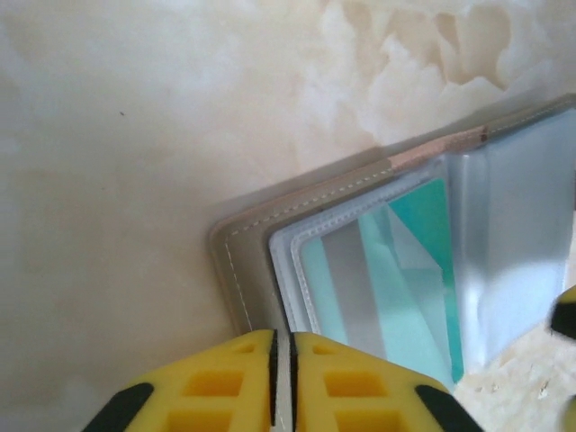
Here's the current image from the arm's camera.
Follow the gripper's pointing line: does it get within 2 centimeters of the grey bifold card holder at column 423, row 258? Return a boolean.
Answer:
false
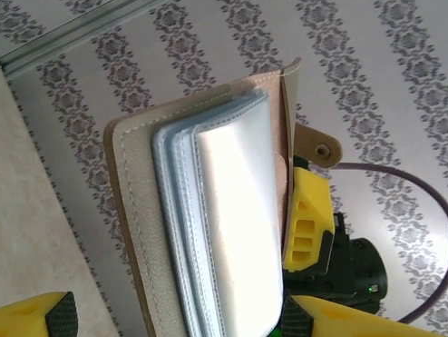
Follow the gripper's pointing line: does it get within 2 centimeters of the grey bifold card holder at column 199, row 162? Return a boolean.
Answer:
false
